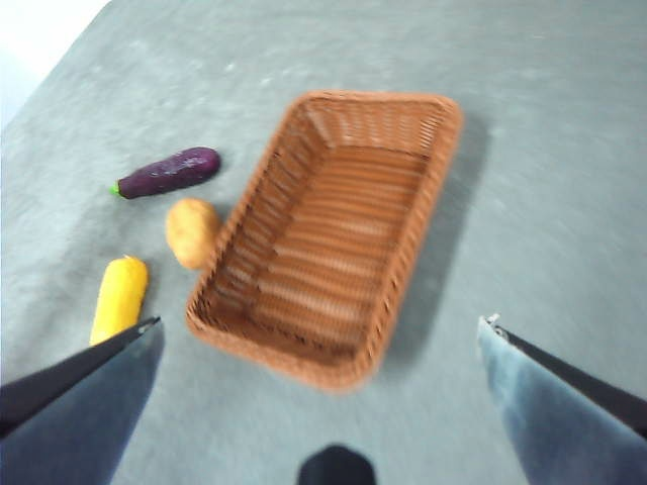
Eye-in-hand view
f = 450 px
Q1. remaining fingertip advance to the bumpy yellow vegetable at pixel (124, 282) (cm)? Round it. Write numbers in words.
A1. Thirty-three centimetres.

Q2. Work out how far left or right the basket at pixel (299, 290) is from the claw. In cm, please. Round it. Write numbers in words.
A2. Left three centimetres.

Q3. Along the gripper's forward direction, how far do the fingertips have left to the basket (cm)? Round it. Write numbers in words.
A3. Twenty-nine centimetres.

